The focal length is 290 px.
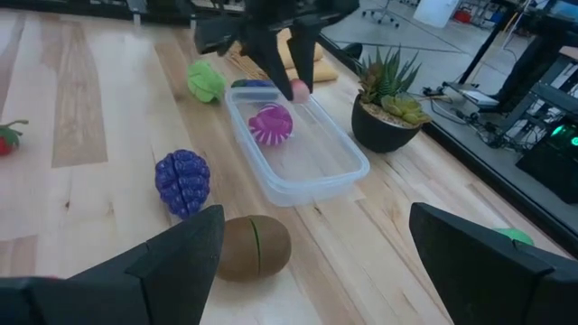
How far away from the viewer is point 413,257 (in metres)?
0.306

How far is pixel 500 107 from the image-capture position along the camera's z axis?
9.705 ft

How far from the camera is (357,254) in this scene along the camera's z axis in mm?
292

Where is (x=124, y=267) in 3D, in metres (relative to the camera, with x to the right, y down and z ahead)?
(-0.035, 0.022, 0.061)

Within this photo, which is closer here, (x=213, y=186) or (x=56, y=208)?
(x=56, y=208)

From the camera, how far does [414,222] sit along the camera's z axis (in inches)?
4.13

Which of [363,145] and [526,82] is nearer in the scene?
[363,145]

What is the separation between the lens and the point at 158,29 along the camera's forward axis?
0.572 m

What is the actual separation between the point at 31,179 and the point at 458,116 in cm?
328.7

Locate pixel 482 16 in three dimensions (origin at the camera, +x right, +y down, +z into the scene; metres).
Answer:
(3.459, -2.660, 5.226)

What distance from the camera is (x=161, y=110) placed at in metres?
0.385

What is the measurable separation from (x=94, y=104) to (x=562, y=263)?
433 millimetres

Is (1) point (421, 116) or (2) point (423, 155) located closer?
(1) point (421, 116)

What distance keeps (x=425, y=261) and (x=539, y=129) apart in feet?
11.355

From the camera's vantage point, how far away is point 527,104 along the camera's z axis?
2.689 m

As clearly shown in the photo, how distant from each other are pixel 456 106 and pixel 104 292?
11.564ft

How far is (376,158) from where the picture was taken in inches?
16.88

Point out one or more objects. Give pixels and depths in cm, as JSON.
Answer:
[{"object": "tupperware", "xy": [307, 171], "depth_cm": 36.5}]
